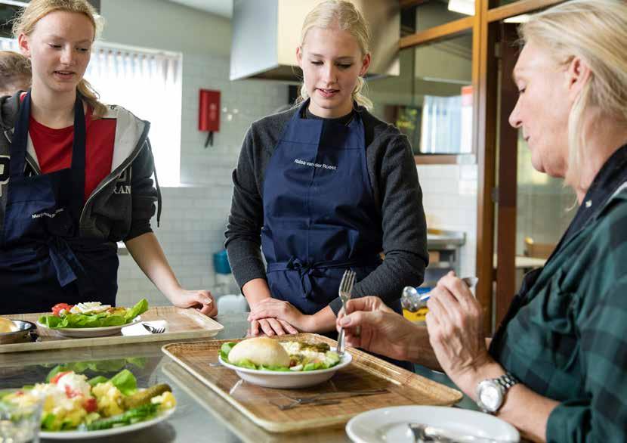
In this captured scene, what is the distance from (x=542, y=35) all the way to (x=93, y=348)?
1252mm

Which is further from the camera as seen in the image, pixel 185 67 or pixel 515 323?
pixel 185 67

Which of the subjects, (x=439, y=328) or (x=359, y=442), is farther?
(x=439, y=328)

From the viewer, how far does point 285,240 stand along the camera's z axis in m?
2.19

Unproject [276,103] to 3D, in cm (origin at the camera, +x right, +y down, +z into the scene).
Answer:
(-41, -133, 820)

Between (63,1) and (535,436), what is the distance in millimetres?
1860

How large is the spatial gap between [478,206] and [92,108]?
3612mm

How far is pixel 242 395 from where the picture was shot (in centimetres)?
134

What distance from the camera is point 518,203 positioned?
18.3ft

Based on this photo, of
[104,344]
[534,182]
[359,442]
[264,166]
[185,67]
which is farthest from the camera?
[185,67]

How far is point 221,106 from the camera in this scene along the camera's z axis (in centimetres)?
785

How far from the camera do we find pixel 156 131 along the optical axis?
7.68 m

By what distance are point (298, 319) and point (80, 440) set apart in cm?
93

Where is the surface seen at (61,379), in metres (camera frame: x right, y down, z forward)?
(-0.42, 0.26, 1.20)

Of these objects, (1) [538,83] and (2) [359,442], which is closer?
(2) [359,442]

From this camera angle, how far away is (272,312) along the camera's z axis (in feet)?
6.51

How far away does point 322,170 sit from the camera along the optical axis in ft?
7.16

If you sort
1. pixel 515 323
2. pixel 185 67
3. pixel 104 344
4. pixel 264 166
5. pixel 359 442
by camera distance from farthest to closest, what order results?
1. pixel 185 67
2. pixel 264 166
3. pixel 104 344
4. pixel 515 323
5. pixel 359 442

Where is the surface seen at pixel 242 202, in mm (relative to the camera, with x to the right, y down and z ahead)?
(-230, -60, 2340)

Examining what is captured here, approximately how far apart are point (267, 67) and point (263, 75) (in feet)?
1.03

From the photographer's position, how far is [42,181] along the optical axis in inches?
87.0

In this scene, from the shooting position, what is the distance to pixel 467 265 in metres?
5.50

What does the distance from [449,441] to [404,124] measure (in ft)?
17.8
